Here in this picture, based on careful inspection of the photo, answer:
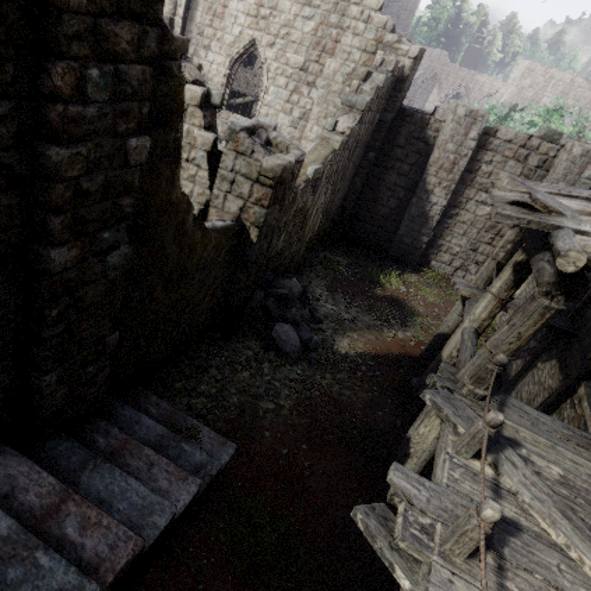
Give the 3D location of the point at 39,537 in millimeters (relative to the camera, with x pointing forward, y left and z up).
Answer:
(4609, 2848, -2691)

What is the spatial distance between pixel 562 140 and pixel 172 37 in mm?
16827

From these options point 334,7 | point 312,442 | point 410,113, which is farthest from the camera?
point 410,113

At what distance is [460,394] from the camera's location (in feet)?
24.4

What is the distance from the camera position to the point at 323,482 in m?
8.14

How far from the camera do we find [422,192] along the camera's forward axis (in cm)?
1890

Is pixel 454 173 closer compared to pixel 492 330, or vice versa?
pixel 492 330

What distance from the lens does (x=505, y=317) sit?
16618 mm

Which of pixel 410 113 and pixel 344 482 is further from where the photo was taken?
pixel 410 113

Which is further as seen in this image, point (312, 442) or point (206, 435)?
point (312, 442)

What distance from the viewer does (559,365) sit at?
10.6 metres

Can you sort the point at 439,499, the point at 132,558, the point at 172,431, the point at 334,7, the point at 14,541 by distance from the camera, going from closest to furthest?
the point at 14,541
the point at 132,558
the point at 439,499
the point at 172,431
the point at 334,7

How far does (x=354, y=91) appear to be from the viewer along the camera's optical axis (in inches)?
583

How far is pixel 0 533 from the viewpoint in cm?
427

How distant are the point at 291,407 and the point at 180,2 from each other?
57.5 ft

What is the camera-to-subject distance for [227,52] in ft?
60.9

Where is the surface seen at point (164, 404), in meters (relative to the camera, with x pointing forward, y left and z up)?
(8.17, 2.51, -2.07)

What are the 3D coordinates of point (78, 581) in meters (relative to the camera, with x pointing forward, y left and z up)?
(4.18, 2.17, -2.86)

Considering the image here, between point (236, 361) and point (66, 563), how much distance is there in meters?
6.18

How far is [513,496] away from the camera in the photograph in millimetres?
5880

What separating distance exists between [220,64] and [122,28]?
1664cm

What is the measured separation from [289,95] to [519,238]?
11.3 meters

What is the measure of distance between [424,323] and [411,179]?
6.79 m
